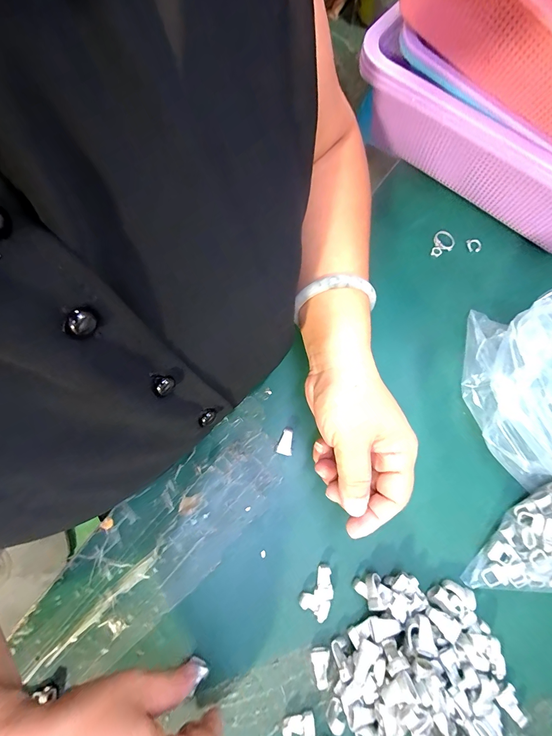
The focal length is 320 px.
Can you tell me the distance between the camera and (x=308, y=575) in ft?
0.836

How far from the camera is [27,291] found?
10.8cm

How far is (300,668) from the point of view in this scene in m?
0.240

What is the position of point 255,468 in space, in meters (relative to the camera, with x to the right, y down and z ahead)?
(-0.018, 0.087, 0.276)

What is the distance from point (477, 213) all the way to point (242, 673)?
480 mm

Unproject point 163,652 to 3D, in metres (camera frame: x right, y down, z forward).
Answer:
(-0.084, 0.212, 0.238)

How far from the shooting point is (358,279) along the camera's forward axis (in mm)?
241

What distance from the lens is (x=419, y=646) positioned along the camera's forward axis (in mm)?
224

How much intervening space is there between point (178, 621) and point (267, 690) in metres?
0.082

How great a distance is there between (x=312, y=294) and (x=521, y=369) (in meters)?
0.175

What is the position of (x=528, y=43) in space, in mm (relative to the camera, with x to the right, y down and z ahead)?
(177, -228, 225)

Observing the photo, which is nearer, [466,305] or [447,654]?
[447,654]

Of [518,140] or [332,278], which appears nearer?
[332,278]

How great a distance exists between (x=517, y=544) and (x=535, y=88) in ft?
1.163

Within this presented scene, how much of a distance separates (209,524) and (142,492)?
0.206ft

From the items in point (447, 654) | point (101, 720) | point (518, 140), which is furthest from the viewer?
point (518, 140)

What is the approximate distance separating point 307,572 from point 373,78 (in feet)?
1.409

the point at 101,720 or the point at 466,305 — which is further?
the point at 466,305

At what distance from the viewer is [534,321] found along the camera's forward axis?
24.7 cm

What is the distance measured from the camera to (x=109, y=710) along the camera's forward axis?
0.541 ft

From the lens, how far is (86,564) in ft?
0.836

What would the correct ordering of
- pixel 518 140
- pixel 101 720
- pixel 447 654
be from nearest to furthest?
1. pixel 101 720
2. pixel 447 654
3. pixel 518 140

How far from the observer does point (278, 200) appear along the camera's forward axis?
0.183 metres
